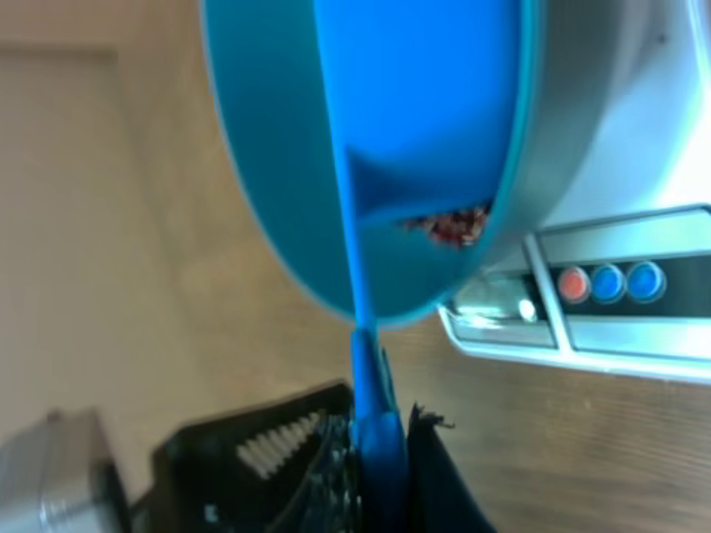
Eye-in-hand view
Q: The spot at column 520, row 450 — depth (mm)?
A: 258 mm.
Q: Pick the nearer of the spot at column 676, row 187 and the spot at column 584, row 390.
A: The spot at column 676, row 187.
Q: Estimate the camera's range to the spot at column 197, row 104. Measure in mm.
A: 540 mm.
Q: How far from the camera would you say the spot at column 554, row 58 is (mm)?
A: 84 mm.
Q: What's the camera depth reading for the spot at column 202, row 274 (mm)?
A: 704 mm.
